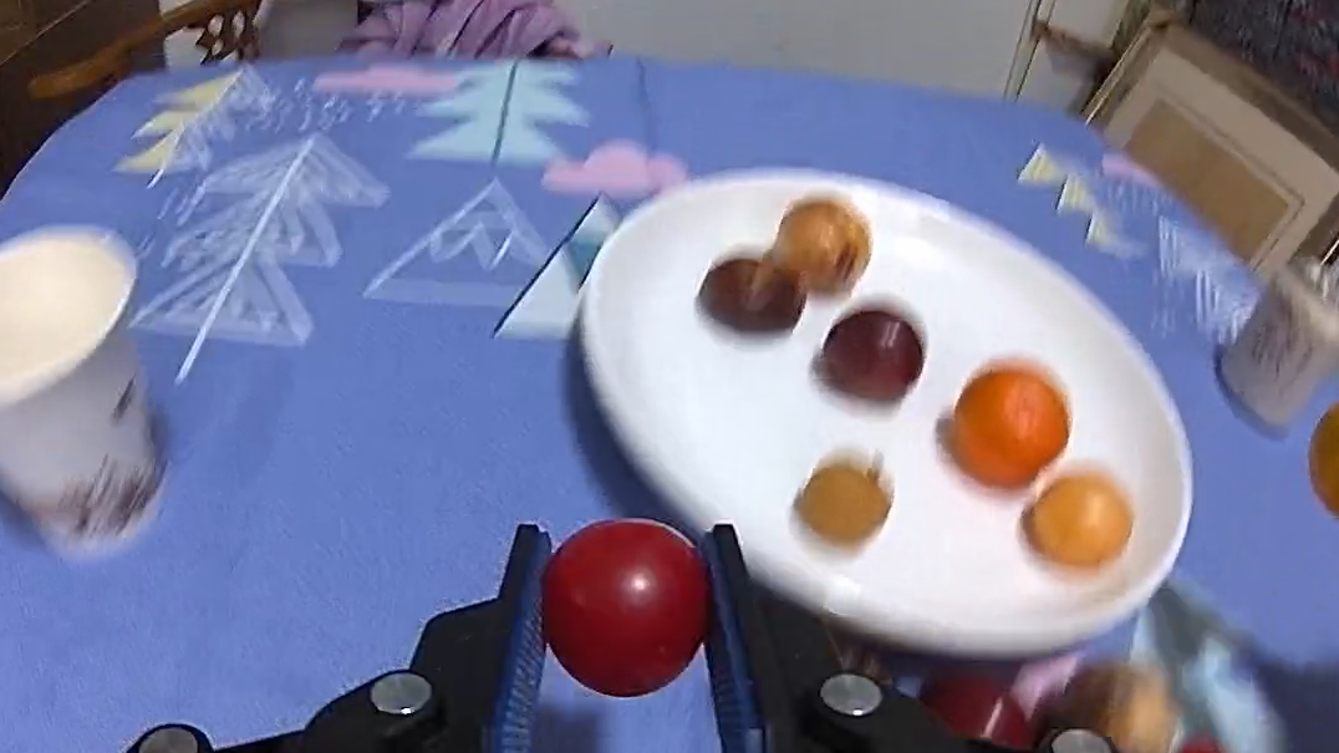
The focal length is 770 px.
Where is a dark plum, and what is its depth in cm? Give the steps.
Location: (874, 355)
Opposite edges: (852, 398), (896, 310)
Span in pixels = √((896 − 852)² + (398 − 310)²) = 98 px
True span ≈ 3.7 cm
Distance from the camera = focal length × true span / span in pixels = 770 × 3.7 / 98 = 29.1 cm
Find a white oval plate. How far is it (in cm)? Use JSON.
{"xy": [697, 402], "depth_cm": 27.9}
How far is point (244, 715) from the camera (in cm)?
17.5
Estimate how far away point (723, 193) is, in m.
0.34
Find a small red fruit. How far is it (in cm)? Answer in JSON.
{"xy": [625, 608], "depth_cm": 10.2}
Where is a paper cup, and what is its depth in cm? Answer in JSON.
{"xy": [44, 390], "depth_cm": 15.3}
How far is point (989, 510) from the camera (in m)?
0.26
